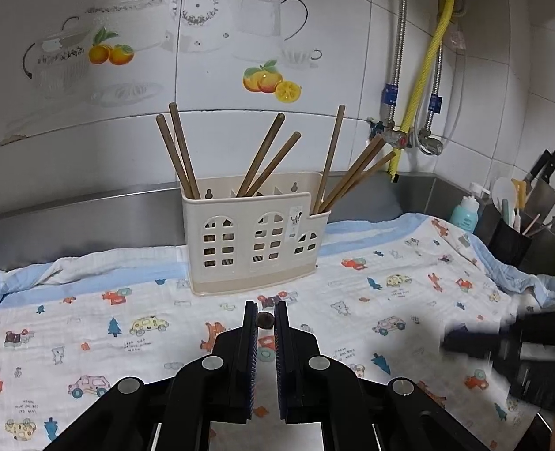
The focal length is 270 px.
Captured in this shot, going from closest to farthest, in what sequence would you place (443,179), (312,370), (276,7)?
1. (312,370)
2. (276,7)
3. (443,179)

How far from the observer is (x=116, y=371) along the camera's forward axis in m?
0.225

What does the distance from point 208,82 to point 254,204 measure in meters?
0.203

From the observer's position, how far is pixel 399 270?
1.460ft

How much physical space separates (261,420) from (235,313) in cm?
14.5

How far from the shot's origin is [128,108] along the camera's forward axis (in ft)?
1.028

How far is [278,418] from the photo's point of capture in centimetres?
21.4

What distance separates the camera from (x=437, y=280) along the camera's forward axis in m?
0.431

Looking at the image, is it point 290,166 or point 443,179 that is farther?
point 443,179

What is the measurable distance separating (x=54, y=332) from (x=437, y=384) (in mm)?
489

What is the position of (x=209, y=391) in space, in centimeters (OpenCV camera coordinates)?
(-2.0, 4.8, 6.7)

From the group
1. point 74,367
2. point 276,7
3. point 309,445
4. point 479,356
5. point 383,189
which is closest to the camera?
point 479,356

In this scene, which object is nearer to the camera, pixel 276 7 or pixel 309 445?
pixel 309 445

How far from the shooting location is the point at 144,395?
0.195ft

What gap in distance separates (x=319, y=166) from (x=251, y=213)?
0.796ft

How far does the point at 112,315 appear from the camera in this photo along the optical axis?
0.953 ft

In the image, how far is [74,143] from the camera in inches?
11.64

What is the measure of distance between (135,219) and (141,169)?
77 mm

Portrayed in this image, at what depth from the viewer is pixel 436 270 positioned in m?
0.456

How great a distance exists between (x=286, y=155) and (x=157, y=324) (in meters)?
0.337

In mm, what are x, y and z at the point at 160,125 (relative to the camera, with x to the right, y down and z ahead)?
(-100, -89, 210)

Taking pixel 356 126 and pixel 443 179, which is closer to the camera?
pixel 356 126

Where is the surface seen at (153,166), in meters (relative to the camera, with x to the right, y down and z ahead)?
(-0.184, -0.091, 0.371)
